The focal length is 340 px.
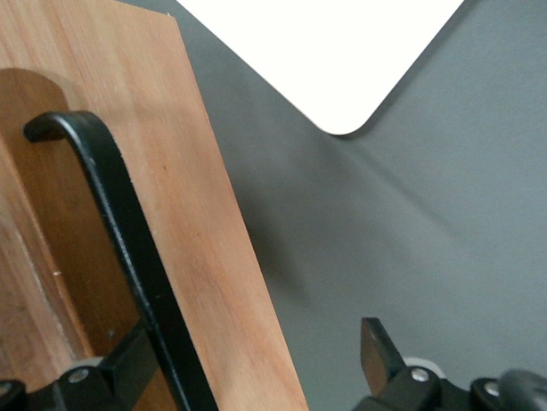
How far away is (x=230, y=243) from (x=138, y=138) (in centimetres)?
8.1

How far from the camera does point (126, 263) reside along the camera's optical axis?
11.8cm

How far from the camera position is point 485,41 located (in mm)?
266

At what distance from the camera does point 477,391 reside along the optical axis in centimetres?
8.8

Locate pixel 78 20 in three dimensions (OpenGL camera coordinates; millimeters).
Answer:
(-86, 82, -151)

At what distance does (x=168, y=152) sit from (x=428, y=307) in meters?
0.304

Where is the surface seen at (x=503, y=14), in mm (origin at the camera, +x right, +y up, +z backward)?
(175, 145, -257)

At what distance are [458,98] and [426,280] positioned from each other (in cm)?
17.6

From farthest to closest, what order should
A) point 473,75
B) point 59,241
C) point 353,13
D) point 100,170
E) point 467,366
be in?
point 467,366
point 353,13
point 473,75
point 59,241
point 100,170

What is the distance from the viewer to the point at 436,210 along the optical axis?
1.050 feet

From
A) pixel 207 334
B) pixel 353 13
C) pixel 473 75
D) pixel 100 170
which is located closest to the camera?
pixel 100 170

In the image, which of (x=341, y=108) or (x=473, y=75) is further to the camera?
(x=341, y=108)

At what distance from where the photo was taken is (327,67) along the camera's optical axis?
329mm

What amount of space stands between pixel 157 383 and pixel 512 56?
0.326m

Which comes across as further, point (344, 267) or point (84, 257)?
point (344, 267)

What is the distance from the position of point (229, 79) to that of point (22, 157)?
0.293 meters

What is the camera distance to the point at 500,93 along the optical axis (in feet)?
0.889

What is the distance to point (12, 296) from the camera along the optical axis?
137 millimetres

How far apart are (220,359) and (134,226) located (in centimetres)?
10.1

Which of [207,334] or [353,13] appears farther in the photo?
[353,13]

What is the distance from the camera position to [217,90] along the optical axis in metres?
0.401

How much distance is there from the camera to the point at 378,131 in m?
0.326

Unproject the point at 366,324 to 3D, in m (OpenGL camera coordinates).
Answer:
(0.035, -0.045, -0.129)
